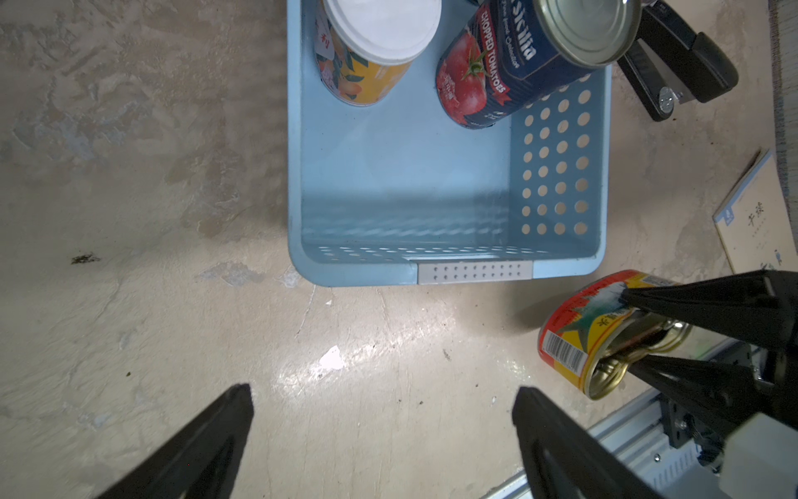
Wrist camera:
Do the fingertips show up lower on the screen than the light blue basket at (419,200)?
yes
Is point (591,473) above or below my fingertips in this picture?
below
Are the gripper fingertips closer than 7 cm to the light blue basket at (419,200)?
no
